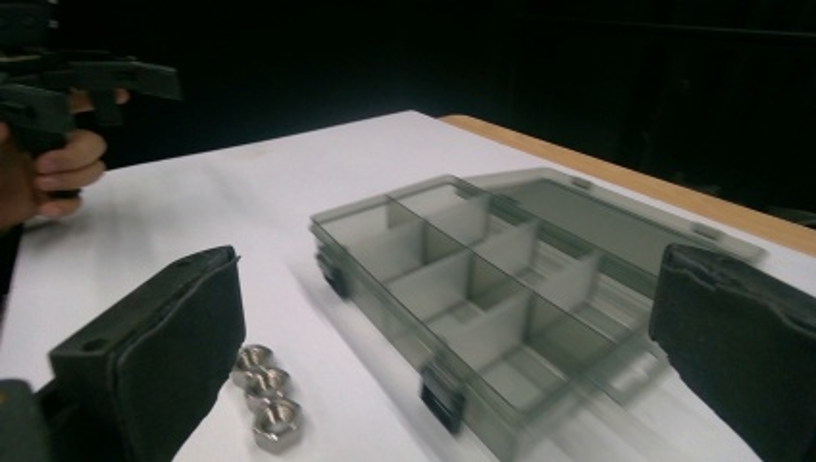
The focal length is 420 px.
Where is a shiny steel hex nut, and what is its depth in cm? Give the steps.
Location: (268, 382)
Opposite edges: (245, 389), (283, 389)
Apparent size = 283 − 245 = 38 px
Real size ≈ 1.9 cm
Depth = focal length × real size ÷ apparent size = 420 × 1.9 ÷ 38 = 21.0 cm
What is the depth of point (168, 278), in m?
0.072
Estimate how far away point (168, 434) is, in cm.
6.2
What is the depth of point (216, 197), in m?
0.412
